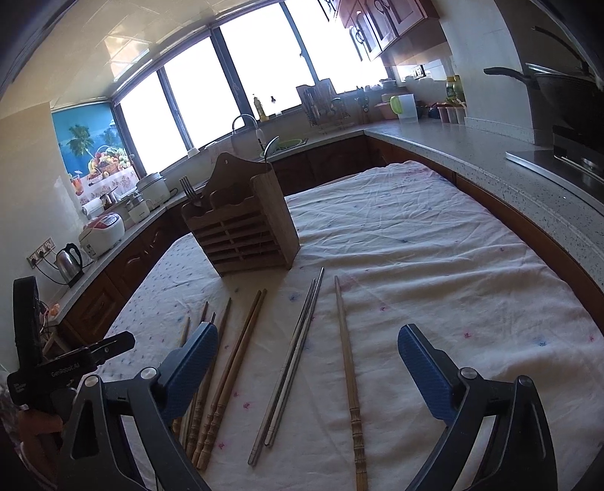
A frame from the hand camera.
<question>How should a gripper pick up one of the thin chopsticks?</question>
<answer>Grip gently around the middle.</answer>
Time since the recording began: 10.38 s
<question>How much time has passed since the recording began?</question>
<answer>10.38 s have passed since the recording began.</answer>
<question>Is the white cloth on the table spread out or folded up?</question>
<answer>The cloth is spread out over the table.</answer>
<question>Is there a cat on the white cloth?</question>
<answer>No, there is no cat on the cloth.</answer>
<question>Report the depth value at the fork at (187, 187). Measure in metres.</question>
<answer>0.337 m</answer>
